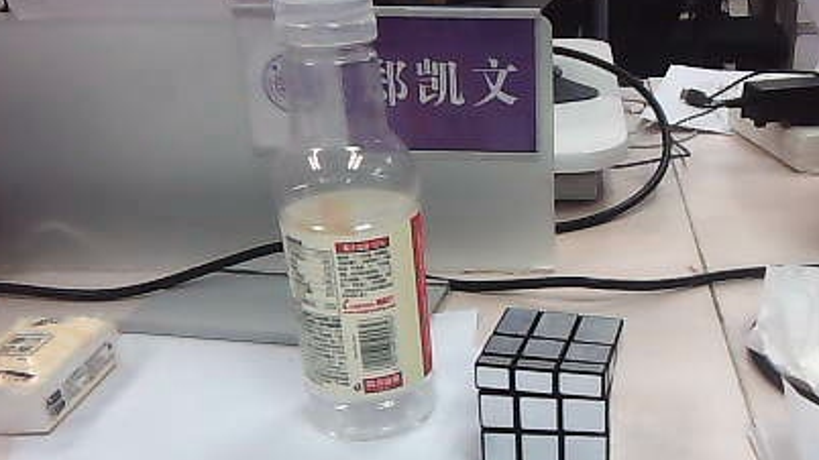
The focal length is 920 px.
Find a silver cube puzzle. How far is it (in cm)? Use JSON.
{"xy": [544, 367], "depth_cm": 39.5}
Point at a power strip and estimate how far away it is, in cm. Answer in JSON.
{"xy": [803, 147], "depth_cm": 80.8}
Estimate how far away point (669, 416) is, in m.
0.47
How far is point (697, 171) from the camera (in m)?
0.82
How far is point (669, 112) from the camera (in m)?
0.99
